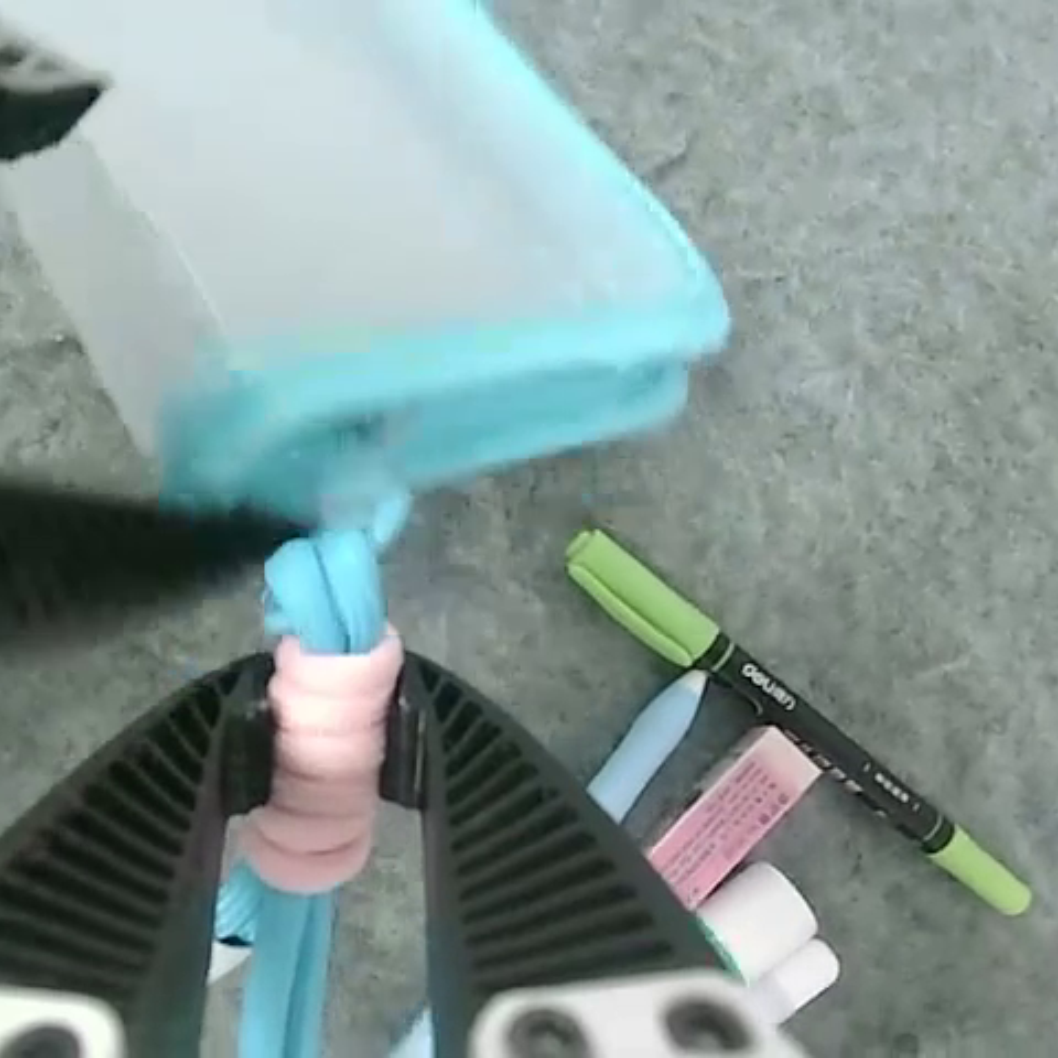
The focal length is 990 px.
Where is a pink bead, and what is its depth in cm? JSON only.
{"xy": [325, 748], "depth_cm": 12.0}
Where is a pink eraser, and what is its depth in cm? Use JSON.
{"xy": [730, 814], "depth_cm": 24.5}
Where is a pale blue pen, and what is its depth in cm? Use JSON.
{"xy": [646, 748], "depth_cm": 24.8}
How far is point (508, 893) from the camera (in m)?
0.09
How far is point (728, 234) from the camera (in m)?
0.25
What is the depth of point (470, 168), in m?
0.24
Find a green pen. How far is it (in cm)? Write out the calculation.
Position in the image: (768, 708)
Opposite edges: (569, 542), (1020, 914)
Size in pixels = √((1020 - 569)² + (914 - 542)²) = 585 px
Actual size ≈ 14.4 cm
Depth = focal length × actual size / size in pixels = 990 × 14.4 / 585 = 24.4 cm
